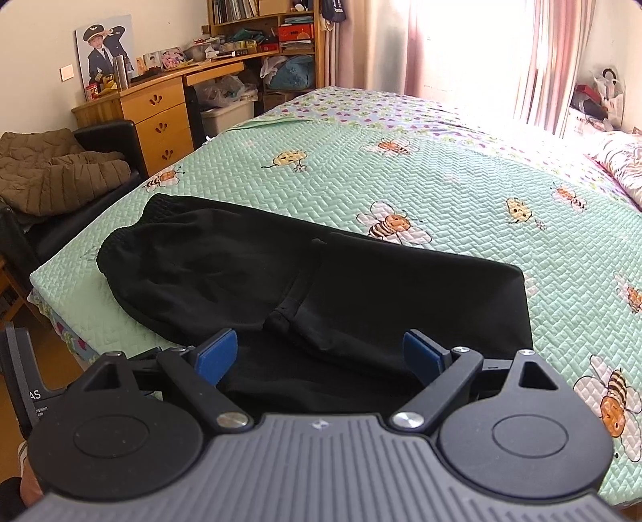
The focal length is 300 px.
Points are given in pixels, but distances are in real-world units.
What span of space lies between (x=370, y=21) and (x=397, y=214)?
82.39 inches

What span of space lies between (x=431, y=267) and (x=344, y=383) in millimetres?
182

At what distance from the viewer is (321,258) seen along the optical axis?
41.2 centimetres

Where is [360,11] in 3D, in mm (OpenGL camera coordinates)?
(302, 1915, -1695)

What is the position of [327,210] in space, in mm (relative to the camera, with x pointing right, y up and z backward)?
(11, 94, -559)

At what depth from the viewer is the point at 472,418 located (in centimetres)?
5.3

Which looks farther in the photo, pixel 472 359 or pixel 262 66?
pixel 262 66

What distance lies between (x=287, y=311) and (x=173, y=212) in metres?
0.300

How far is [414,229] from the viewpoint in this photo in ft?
1.693

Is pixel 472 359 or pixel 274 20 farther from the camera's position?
pixel 274 20

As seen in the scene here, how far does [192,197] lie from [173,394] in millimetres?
497

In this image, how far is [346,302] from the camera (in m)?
0.364

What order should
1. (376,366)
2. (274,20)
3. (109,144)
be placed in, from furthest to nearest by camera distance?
(274,20) > (109,144) > (376,366)

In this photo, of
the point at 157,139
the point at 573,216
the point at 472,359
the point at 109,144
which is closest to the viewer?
the point at 472,359

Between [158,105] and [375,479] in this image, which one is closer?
[375,479]

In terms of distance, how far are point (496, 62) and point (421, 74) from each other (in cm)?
67.6

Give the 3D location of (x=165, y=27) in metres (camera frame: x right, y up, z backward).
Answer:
(-1.118, 1.663, -1.427)

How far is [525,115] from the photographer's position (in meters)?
1.804

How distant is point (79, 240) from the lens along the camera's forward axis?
49.3 centimetres

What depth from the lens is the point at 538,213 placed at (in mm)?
575

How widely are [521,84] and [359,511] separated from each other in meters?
2.717

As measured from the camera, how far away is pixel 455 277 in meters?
0.355

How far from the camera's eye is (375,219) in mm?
538
